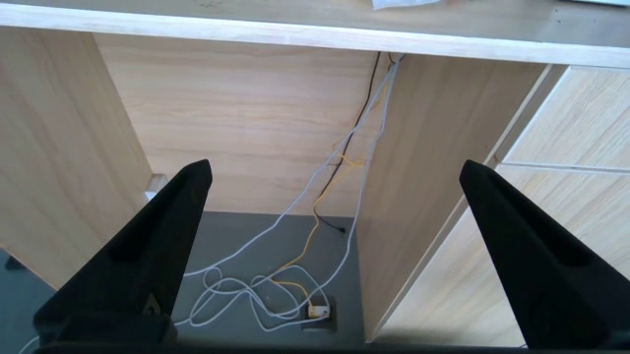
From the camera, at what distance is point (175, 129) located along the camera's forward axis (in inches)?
39.96

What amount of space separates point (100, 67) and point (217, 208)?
0.626 meters

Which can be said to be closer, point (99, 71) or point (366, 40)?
point (366, 40)

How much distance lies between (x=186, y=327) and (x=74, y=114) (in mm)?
696

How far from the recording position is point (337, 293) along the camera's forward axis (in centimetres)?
113.0

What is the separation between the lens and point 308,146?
41.25 inches

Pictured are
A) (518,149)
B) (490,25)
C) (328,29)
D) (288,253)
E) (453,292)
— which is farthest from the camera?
(288,253)

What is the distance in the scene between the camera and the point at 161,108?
96.0 centimetres

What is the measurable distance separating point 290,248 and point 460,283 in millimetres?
696

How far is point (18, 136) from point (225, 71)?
454 mm

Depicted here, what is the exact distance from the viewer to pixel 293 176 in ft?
3.778

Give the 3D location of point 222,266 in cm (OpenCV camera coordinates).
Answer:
(-32.8, 29.2, 116.8)

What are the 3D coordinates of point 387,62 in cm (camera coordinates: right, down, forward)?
(17.5, -29.9, 81.7)

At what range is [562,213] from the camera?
45.0 centimetres

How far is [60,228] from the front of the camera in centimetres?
73.4

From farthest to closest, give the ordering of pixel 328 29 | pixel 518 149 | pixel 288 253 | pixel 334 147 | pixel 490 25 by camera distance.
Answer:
pixel 288 253, pixel 334 147, pixel 518 149, pixel 490 25, pixel 328 29

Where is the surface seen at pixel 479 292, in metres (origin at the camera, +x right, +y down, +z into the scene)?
(0.322, 0.215, 0.658)

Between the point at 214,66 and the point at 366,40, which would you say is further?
the point at 214,66

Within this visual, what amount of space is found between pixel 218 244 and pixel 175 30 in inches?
41.06

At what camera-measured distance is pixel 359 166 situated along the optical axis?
110.1cm

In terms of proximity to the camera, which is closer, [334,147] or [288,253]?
[334,147]

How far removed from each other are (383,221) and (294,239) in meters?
0.434

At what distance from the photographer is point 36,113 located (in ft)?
2.160
